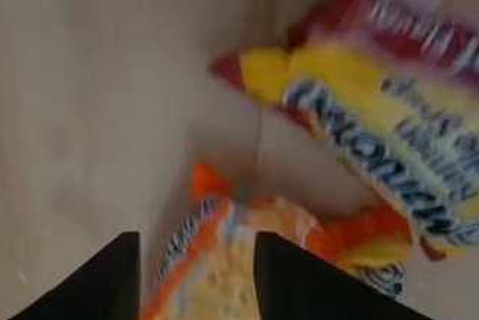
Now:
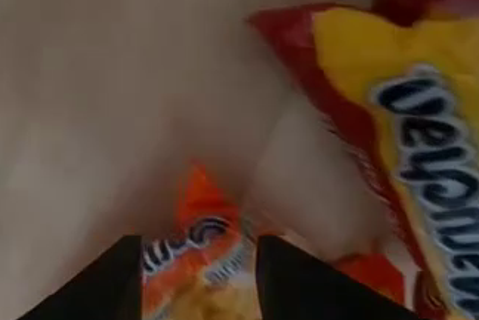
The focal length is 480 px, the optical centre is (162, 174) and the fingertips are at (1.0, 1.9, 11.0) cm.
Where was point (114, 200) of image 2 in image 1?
[169, 193]
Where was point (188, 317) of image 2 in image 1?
[217, 263]
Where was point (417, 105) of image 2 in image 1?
[313, 100]
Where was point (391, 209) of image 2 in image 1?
[346, 168]
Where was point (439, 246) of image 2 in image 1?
[387, 189]
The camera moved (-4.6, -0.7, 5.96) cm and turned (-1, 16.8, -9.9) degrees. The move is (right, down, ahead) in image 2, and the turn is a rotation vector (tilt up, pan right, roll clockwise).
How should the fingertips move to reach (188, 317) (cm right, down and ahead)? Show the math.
Same point in image 1: (217, 263)
Lens distortion: small
Without the rotation = (217, 263) rotated by (1, -16.8, 9.9) degrees = (60, 251)
Disparity in x = 60 − 188 = -128 px
Pixels from centre = 60 − 162 = -102 px
Depth = (focal length × move right − pixels from centre × move ahead) / disparity = (480 × (-4.6) − (-102) × 5.96) / (-128) = (-2208 − (-607.92)) / (-128) = -1600.08 / (-128) = 12.5 cm
Right of the camera = (x − centre x) × depth / focal length = (188 − 162) × 12.5 / 480 = 0.7 cm
Down from the camera = (y − centre y) × depth / focal length = (317 − 174) × 12.5 / 480 = 3.7 cm
Offset = (right, down, depth) − fingertips = (0.7, 3.7, 12.5) − (1.0, 1.9, 11.0) = (-0.3, 1.8, 1.5) cm
Between the fingers? no
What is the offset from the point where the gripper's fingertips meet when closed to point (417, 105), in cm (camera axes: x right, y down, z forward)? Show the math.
Same point in image 1: (313, 100)
Lens distortion: small
Without the rotation = (313, 100) rotated by (1, -16.8, 9.9) degrees = (179, 109)
Disparity in x = 179 − 417 = -238 px
Pixels from centre = 179 − 162 = 17 px
Depth = (focal length × move right − pixels from centre × move ahead) / disparity = (480 × (-4.6) − 17 × 5.96) / (-238) = (-2208 − 101.32) / (-238) = -2309.32 / (-238) = 9.7 cm
Right of the camera = (x − centre x) × depth / focal length = (417 − 162) × 9.7 / 480 = 5.2 cm
Down from the camera = (y − centre y) × depth / focal length = (105 − 174) × 9.7 / 480 = -1.4 cm
Offset = (right, down, depth) − fingertips = (5.2, -1.4, 9.7) − (1.0, 1.9, 11.0) = (4.2, -3.3, -1.3) cm
Between the fingers? no
